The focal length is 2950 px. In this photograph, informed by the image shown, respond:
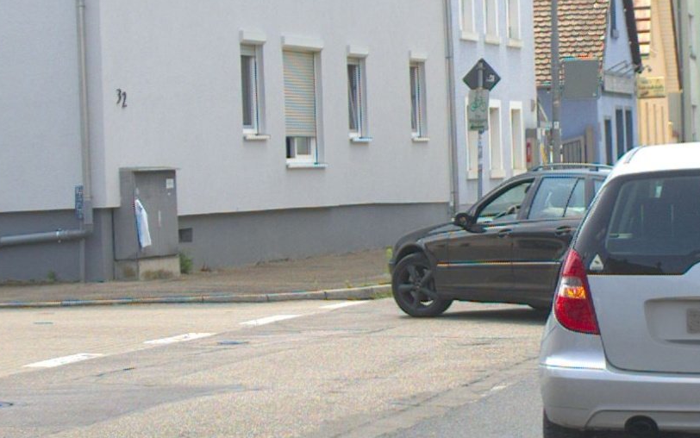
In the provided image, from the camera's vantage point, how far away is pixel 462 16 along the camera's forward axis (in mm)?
50269

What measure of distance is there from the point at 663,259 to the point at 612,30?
53024mm

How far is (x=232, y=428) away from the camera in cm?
1678

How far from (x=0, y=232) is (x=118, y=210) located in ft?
5.96

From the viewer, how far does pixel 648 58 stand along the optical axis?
68.7 metres

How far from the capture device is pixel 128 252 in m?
36.1

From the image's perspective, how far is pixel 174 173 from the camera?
36.5m

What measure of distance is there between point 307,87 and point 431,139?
257 inches

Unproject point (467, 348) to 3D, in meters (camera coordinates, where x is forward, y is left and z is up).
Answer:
(24.05, -0.96, -1.05)

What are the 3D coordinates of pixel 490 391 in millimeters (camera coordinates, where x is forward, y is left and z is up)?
(19645, -931, -1133)

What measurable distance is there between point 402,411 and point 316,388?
194cm

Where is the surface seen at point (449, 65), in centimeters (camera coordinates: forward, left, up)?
(4954, -166, 257)

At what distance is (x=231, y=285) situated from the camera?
35.0m

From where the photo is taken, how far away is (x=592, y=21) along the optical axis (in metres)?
66.2

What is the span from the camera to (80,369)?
22643 millimetres

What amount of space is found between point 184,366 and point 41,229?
47.0ft

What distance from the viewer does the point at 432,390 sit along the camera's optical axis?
1964 cm
